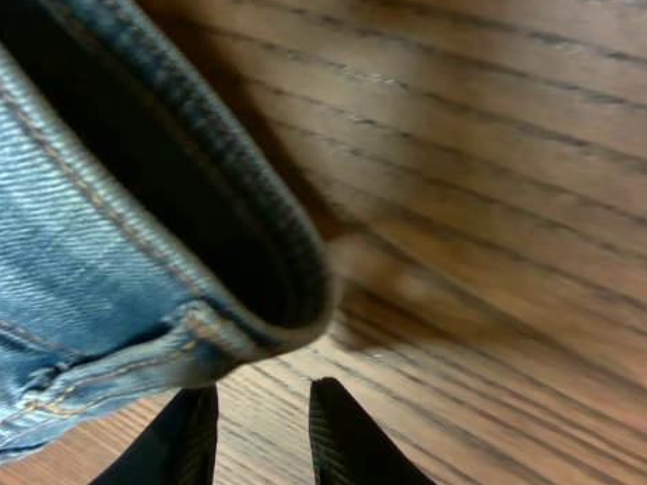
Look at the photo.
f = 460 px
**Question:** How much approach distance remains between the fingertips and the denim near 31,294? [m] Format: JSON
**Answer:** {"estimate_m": 0.010}

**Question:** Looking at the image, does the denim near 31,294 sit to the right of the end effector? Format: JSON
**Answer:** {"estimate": false}

